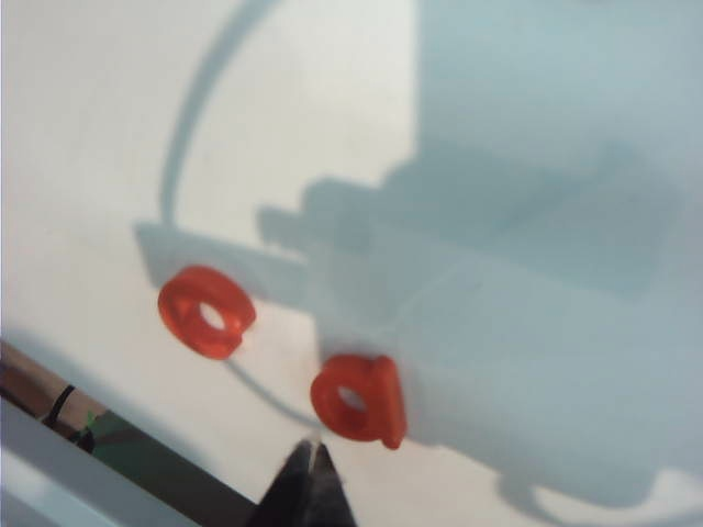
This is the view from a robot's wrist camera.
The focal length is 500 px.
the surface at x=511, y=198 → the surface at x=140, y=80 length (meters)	0.07
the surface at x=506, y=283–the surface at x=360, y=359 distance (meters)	0.04
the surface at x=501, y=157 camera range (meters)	0.08
